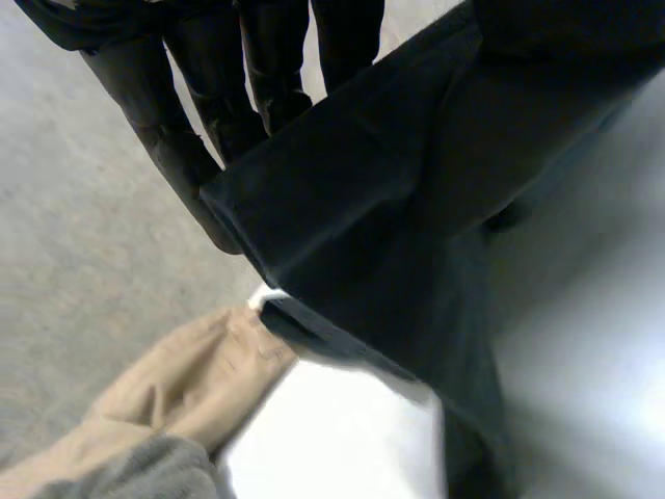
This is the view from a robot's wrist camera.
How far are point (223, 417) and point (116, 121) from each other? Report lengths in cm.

42.0

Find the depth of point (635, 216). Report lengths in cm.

23.9

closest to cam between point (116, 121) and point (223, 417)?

point (223, 417)

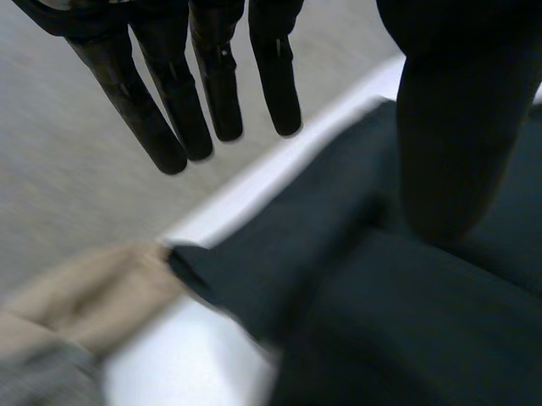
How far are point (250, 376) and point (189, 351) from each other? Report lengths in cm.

8.7

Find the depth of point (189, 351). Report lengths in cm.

34.8

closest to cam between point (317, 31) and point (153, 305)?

point (153, 305)

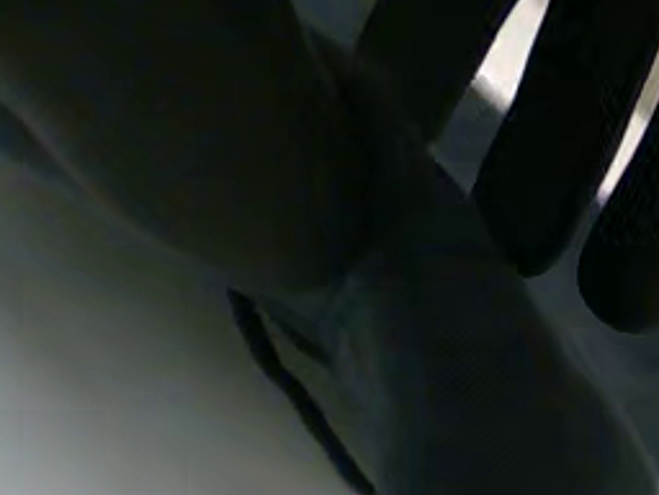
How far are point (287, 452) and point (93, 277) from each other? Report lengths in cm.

7.1

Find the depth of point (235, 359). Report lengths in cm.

29.8

